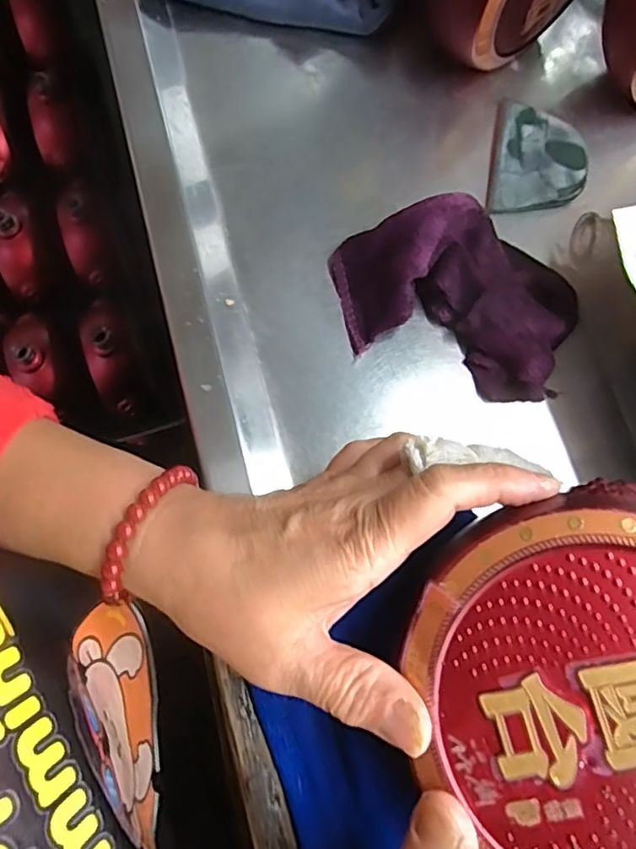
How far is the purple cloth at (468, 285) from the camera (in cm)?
32.9
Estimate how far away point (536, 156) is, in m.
0.366
